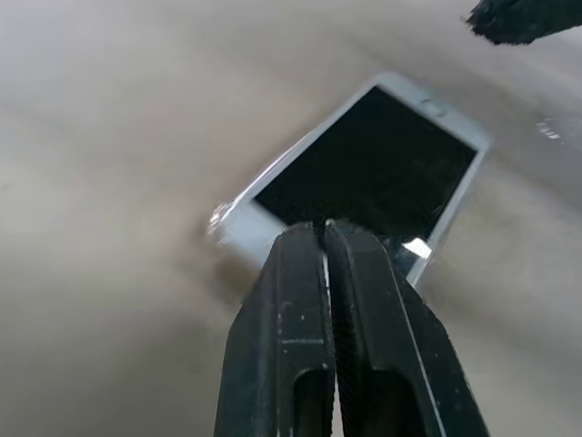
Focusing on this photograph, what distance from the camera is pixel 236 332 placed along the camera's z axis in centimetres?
6.6

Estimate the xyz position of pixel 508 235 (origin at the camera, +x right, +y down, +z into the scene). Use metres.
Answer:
(0.082, 0.006, 0.164)

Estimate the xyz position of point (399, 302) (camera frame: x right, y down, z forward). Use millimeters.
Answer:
(17, 13, 66)

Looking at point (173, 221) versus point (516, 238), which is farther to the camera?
point (516, 238)

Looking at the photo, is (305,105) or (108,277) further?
(305,105)

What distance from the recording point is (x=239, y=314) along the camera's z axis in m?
0.070

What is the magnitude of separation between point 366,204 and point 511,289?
0.060 metres

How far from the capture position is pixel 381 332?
61 millimetres

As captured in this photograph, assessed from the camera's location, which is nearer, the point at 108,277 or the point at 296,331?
the point at 296,331

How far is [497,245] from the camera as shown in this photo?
158 mm

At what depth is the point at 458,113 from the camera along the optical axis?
0.197 meters

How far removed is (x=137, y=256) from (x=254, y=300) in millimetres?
54

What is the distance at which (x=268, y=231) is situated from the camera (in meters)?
0.124

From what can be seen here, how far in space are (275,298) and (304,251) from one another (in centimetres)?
1.3

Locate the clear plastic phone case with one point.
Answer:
[220, 219]

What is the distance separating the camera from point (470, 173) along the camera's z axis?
0.173 meters

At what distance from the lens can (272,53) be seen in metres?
0.184

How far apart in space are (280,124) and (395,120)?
0.166 feet
